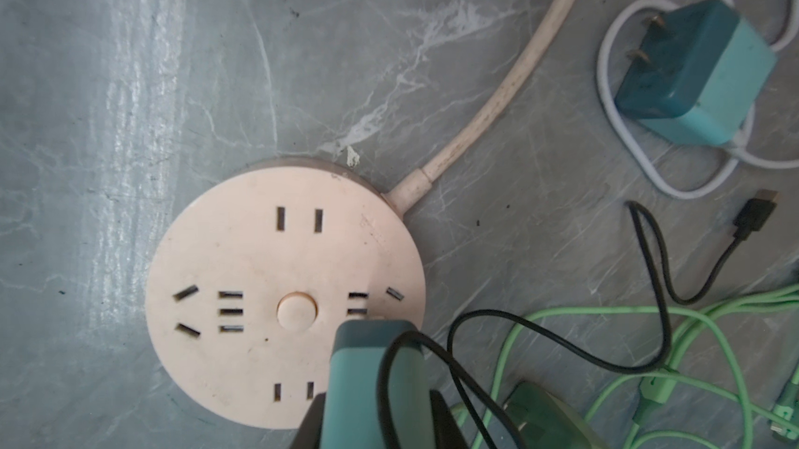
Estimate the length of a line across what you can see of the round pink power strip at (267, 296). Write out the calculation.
Real size ≈ 9.7 cm
Endpoints: (170, 375), (384, 201)
Size in the image = √((384 − 170)² + (375 − 201)²) = 276 px
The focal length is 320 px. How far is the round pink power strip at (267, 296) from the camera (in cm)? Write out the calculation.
Distance from the camera = focal length × real size ÷ size in the image = 320 × 9.7 ÷ 276 = 11.2 cm
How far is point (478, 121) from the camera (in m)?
0.138
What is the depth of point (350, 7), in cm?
12.0
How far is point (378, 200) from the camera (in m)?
0.112
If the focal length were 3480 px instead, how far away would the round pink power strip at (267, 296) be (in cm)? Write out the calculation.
Distance from the camera = focal length × real size ÷ size in the image = 3480 × 9.7 ÷ 276 = 122.3 cm
